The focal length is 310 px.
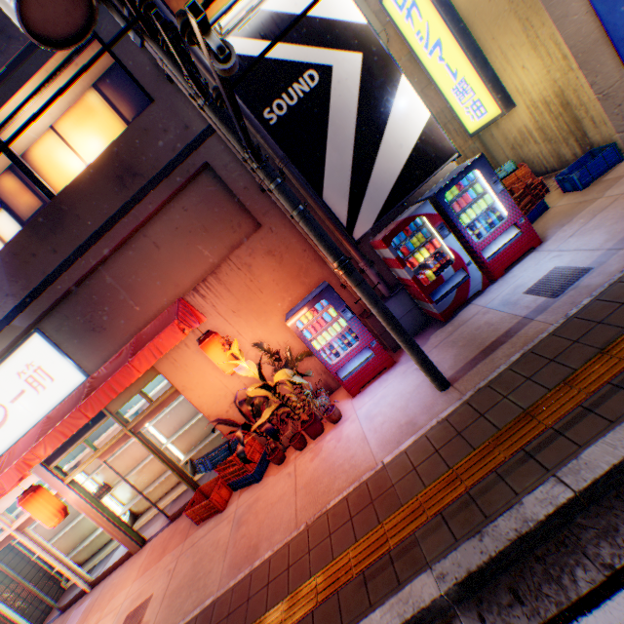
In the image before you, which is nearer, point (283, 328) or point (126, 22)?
point (126, 22)

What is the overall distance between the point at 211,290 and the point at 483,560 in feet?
19.3

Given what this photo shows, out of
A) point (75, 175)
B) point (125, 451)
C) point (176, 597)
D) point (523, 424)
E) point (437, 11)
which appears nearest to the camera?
point (523, 424)

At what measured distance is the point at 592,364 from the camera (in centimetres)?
329

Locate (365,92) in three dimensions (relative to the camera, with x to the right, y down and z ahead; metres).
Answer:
(1.01, -4.16, 5.91)

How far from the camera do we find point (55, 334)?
6805 millimetres

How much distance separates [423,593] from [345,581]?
934mm

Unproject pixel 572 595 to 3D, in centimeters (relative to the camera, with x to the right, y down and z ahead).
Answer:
(187, 203, 223)

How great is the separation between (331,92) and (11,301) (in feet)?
24.9

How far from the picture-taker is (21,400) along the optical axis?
695cm

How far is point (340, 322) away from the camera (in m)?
6.07

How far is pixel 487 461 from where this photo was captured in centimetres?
324

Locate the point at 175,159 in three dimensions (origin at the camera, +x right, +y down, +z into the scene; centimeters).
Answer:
(-265, -298, 609)

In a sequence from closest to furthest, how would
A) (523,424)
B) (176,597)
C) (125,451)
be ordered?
(523,424) < (176,597) < (125,451)

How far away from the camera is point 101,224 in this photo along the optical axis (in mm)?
6211

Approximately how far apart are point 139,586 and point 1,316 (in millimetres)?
6141

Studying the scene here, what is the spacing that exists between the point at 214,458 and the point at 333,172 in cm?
603

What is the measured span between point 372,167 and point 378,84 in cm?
147

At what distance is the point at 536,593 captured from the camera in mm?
2365

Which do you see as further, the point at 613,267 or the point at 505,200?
the point at 505,200

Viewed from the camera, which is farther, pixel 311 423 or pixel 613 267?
pixel 311 423

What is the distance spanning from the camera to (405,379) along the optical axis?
18.1 ft

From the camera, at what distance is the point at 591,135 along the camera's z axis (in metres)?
6.90
